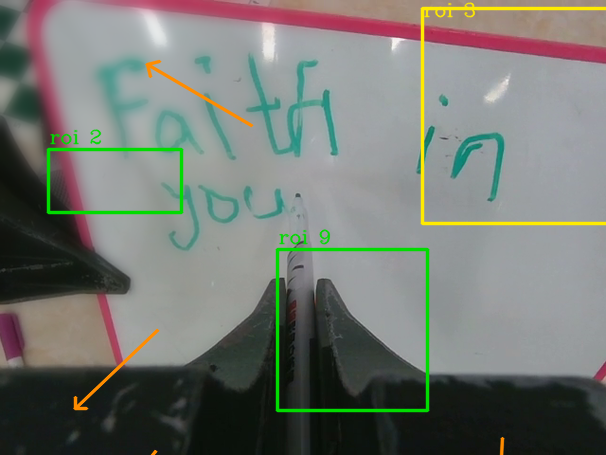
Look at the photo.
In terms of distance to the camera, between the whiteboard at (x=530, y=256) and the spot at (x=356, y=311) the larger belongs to the spot at (x=356, y=311).
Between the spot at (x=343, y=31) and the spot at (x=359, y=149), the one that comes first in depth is the spot at (x=343, y=31).
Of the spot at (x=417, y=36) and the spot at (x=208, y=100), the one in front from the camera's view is the spot at (x=417, y=36).
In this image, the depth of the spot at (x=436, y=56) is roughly 176 mm.
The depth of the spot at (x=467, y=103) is 185 mm.
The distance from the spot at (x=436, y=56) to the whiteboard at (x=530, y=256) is 123 mm.
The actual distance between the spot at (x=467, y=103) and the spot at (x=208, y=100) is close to 122 mm.
